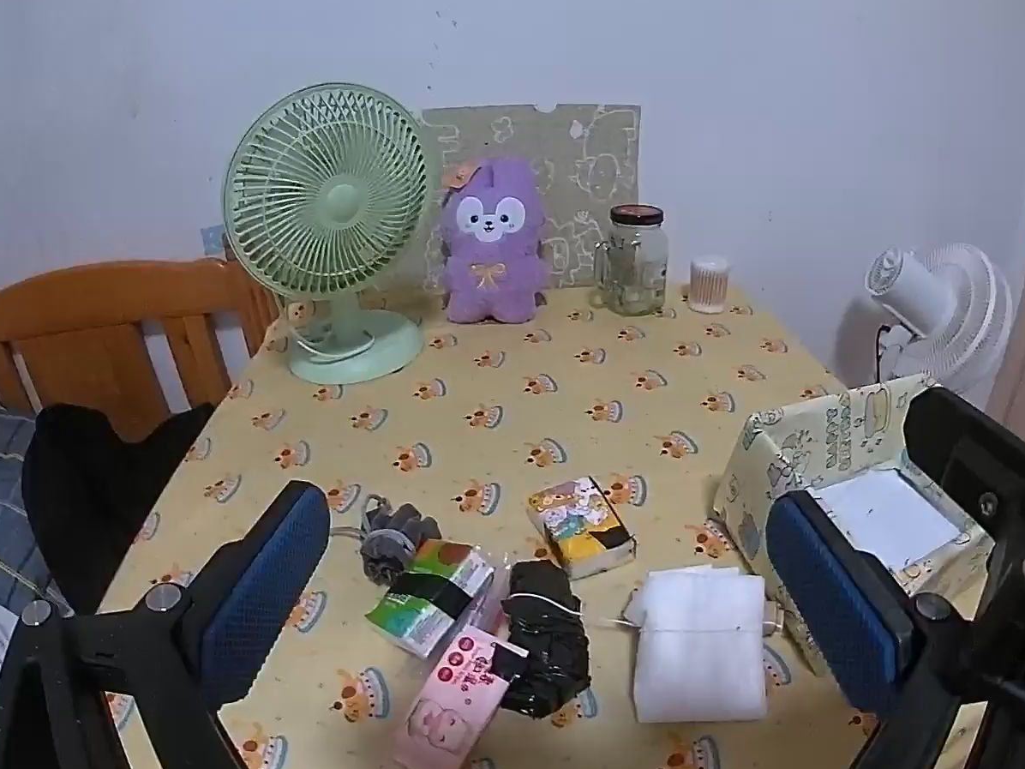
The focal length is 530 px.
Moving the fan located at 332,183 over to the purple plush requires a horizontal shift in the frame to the right.
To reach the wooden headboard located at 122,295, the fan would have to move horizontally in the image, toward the left.
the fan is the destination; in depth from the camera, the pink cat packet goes farther
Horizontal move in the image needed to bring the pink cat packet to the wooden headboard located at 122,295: left.
